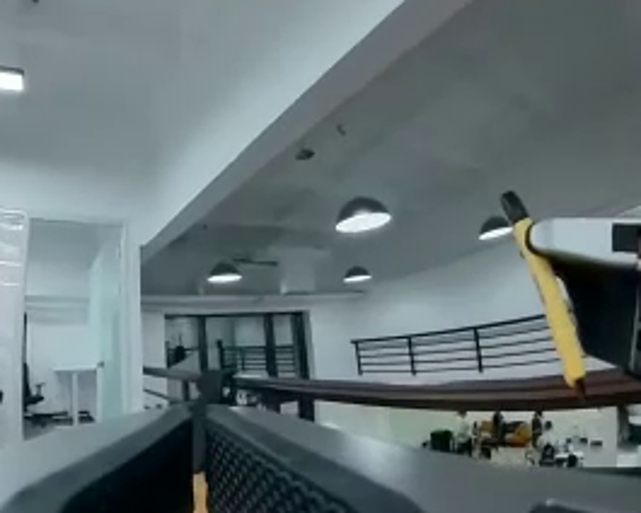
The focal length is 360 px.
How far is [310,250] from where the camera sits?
648.2 centimetres

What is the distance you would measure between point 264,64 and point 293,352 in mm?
6846

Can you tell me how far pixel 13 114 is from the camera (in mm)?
2450

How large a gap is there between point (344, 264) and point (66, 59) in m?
5.910

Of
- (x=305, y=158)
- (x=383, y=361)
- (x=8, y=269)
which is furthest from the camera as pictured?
(x=383, y=361)

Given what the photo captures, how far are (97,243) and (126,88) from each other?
1.601 meters

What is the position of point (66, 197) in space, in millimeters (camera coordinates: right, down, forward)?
(-2266, -545, 2733)

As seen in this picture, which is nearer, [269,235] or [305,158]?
[305,158]

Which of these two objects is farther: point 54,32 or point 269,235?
point 269,235

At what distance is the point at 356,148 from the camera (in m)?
3.958

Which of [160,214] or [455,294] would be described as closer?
[160,214]

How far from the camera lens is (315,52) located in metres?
1.390

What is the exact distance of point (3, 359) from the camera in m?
2.127

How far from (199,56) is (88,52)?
111.3cm

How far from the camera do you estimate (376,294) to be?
8.483 m

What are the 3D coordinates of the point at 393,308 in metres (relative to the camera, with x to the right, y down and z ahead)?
(1.576, 1.111, 8.158)

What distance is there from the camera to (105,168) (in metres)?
3.030

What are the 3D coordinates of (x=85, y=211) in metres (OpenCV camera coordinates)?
(-2.106, -0.410, 2.833)

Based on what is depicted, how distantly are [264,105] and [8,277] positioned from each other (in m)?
2.519

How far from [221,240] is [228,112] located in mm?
4864

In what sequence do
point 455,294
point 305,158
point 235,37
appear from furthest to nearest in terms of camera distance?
point 455,294 → point 305,158 → point 235,37

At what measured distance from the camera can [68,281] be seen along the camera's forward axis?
322.6 centimetres

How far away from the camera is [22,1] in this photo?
1.723 m
